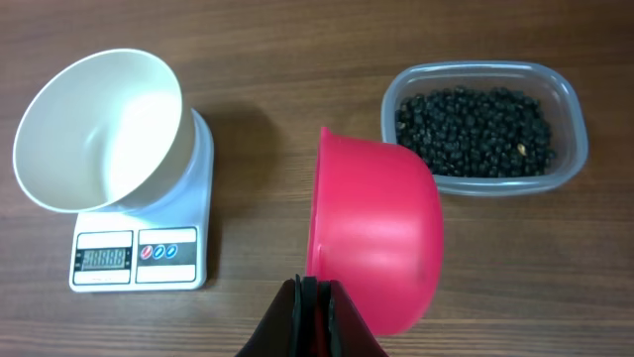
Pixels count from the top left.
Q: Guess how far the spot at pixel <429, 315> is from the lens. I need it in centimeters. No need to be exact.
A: 29
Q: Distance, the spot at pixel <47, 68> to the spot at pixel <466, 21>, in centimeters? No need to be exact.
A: 59
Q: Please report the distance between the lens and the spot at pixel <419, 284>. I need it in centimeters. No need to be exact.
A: 11
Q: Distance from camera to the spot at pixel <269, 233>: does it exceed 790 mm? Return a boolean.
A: False
